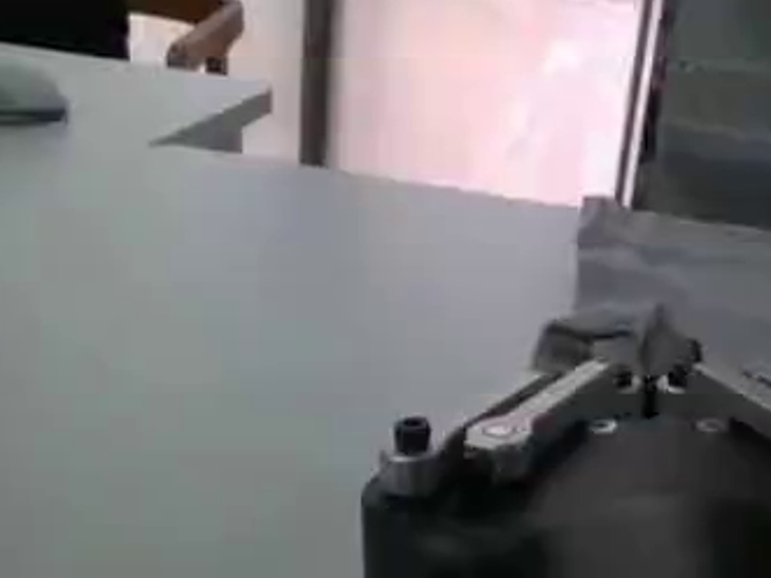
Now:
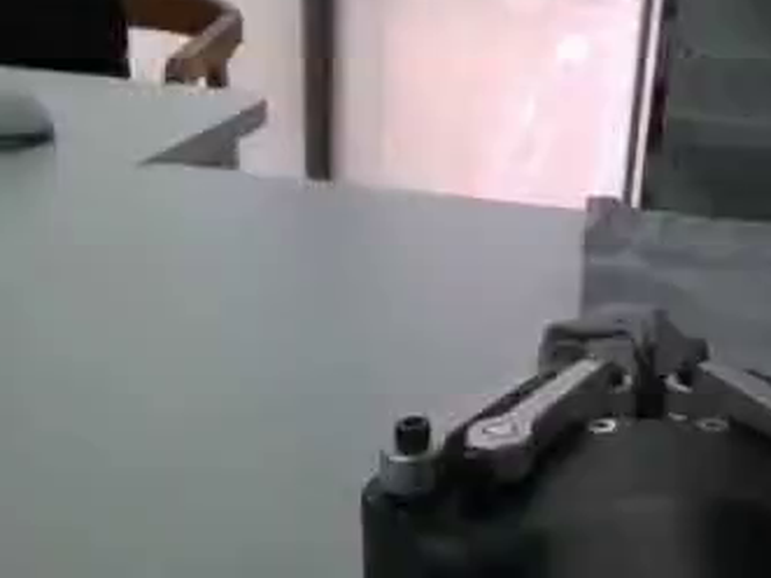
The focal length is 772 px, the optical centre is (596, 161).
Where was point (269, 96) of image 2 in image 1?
[273, 85]
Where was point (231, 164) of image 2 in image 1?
[235, 149]
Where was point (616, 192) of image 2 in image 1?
[609, 192]
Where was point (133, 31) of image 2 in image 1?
[135, 17]
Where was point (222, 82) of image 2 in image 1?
[222, 71]
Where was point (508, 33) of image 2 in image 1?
[507, 36]
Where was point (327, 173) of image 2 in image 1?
[321, 163]
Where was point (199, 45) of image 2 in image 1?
[200, 33]
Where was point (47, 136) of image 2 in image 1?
[62, 113]
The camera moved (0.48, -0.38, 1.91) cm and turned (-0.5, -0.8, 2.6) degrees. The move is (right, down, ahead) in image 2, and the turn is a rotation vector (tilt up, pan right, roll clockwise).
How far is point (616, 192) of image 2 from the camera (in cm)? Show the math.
Match in image 1: (609, 192)
Lens distortion: small
Without the rotation = (609, 192) rotated by (0.5, 0.8, -2.6) degrees = (621, 184)
Shift in y = 184 - 192 = -8 px, too small to triangulate
Depth: about 161.3 cm
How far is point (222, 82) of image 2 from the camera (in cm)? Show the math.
Match in image 1: (222, 71)
Lens distortion: small
Without the rotation = (222, 71) rotated by (0.5, 0.8, -2.6) degrees = (231, 82)
Shift in x = 231 - 222 = 9 px, too small to triangulate
Depth: about 128.9 cm
